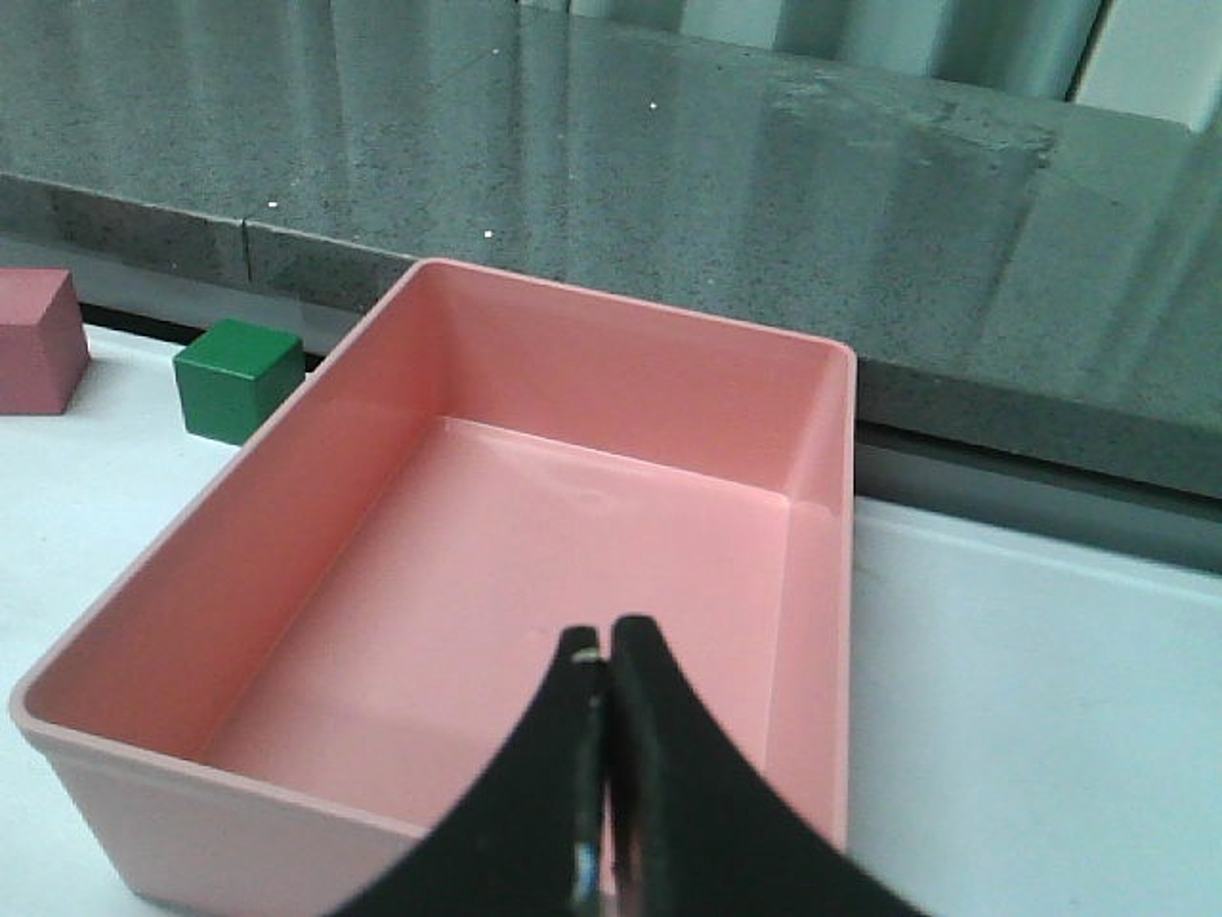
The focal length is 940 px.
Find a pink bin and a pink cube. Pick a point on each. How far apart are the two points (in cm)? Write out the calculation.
Pink bin: pixel (520, 457), depth ~ 54.3 cm
Pink cube: pixel (44, 352), depth ~ 50.8 cm
Difference across the image ~ 25.7 cm
Depth difference = 54.3 - 50.8 = 3.5 cm
Total distance = sqrt(difference across the image**2 + depth difference**2) = sqrt(25.7**2 + 3.5**2) = 25.9 cm
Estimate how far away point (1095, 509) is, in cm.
53.6
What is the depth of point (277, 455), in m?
0.388
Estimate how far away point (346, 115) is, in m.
0.693
